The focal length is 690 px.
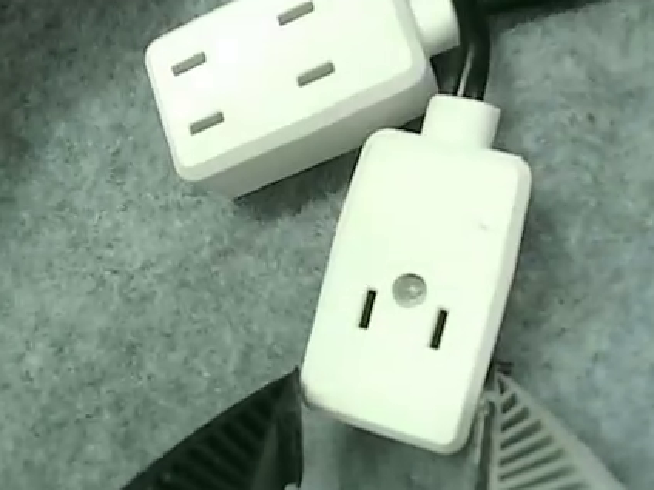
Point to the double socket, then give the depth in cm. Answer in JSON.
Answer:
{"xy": [290, 62], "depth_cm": 11.8}

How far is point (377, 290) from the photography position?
11.1 cm

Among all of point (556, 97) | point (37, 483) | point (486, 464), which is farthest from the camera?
point (37, 483)

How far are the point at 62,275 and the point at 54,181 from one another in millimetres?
22

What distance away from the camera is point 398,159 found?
4.40 inches

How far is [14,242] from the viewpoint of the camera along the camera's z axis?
0.167 meters

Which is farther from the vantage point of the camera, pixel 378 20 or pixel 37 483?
pixel 37 483

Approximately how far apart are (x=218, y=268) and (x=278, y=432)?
45 millimetres

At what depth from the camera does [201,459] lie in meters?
0.101

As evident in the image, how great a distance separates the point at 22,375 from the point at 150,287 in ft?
0.136

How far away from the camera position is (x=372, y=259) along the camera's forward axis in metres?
0.111

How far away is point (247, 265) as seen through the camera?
142 mm

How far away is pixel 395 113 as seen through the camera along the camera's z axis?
0.119 m

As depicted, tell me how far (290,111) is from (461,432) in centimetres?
5.9

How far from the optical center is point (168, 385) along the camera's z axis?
5.82 inches

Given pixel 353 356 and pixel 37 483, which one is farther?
pixel 37 483

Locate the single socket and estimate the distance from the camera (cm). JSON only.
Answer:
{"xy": [418, 293], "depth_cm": 11.0}

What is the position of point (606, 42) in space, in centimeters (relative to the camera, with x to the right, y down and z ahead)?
(4.7, -3.4, 11.9)

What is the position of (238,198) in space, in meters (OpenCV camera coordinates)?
(-0.018, -0.010, 0.144)
